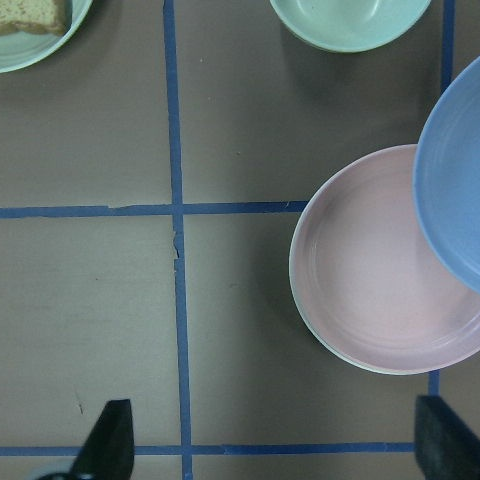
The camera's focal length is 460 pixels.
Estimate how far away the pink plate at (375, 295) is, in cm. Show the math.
Actual size ≈ 19.9 cm
Edges: (328, 180), (440, 367)
Size in pixels = √((440 - 328)² + (367 - 180)²) = 218 px
Distance = focal length · actual size / size in pixels = 460 · 19.9 / 218 = 42.0 cm
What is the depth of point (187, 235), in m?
0.431
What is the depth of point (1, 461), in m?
0.465
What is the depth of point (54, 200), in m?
0.428
